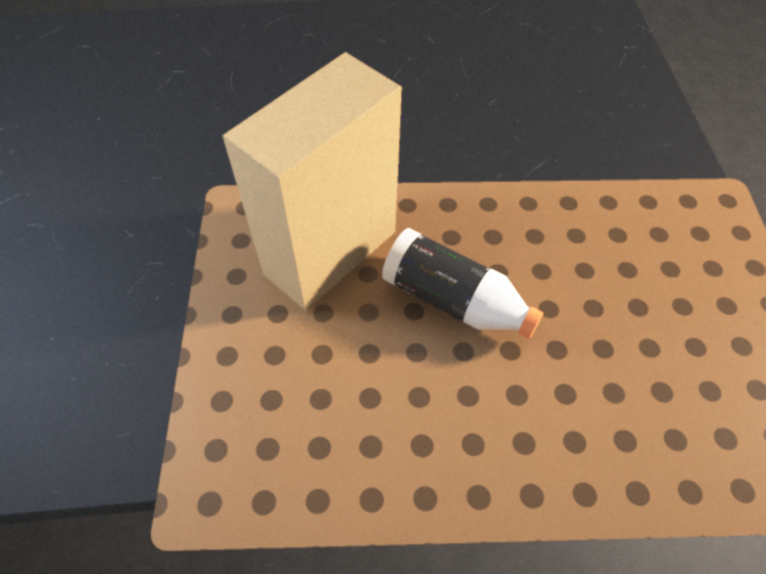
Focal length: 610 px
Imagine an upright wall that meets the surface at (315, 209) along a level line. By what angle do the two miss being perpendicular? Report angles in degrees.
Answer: 90
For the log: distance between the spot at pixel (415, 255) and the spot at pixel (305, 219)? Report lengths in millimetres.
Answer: 132
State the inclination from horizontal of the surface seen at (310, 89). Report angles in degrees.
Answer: 0
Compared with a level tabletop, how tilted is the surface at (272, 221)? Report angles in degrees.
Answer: 90
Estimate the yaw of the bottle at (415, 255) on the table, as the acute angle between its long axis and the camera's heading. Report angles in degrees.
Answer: 59
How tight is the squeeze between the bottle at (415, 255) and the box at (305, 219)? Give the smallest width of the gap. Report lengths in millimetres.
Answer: 31
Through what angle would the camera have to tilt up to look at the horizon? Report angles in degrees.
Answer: 58
